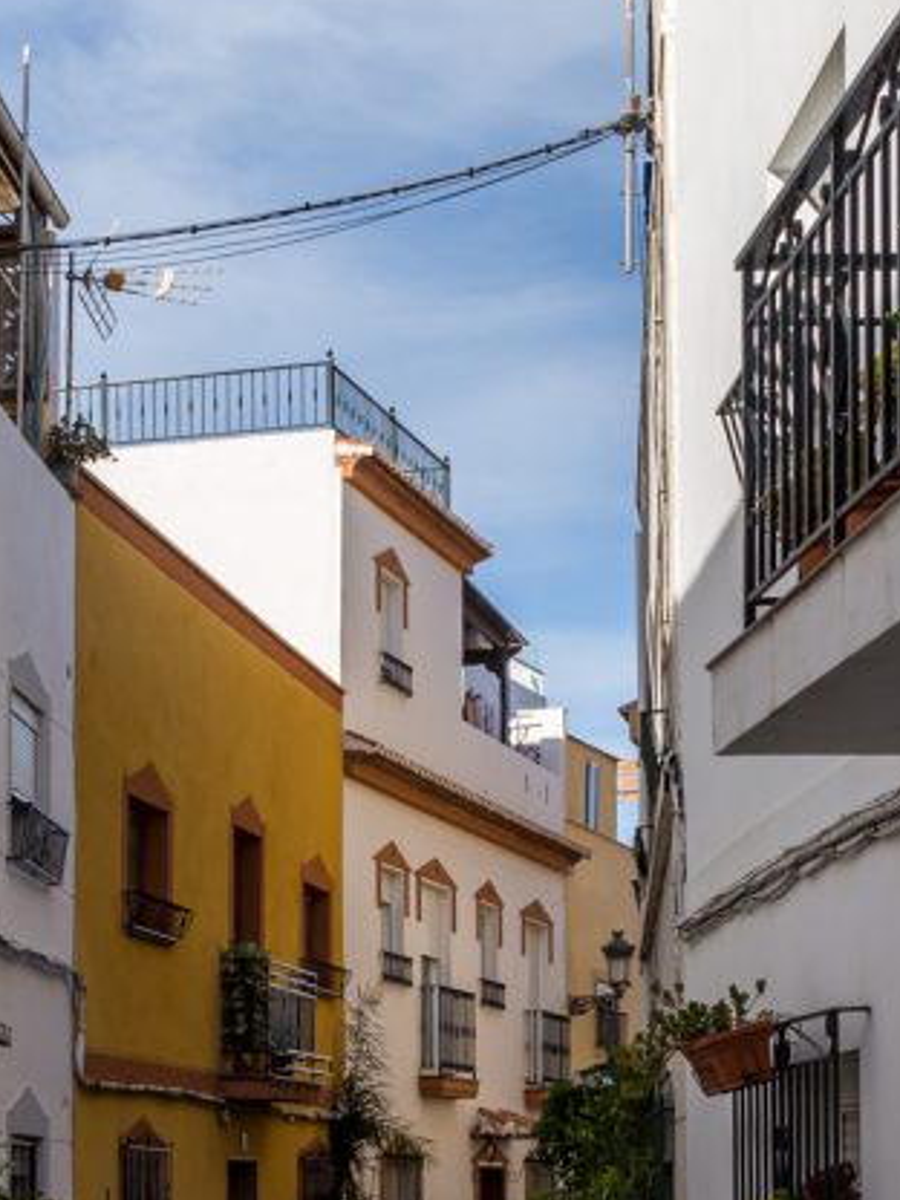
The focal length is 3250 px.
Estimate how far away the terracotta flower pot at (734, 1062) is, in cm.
1039.5
